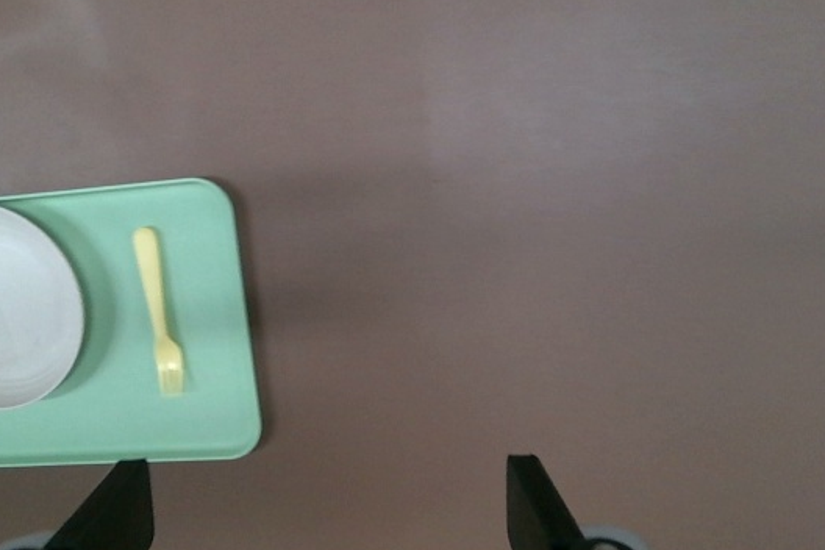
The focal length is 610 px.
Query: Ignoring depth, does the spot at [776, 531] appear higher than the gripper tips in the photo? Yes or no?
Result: No.
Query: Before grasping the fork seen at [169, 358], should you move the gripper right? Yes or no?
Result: no
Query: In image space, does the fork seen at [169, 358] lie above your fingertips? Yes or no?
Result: Yes.
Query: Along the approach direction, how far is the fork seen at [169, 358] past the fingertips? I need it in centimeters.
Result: 39.2 cm ahead.
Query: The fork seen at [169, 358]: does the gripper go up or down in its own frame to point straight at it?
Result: Shift down.
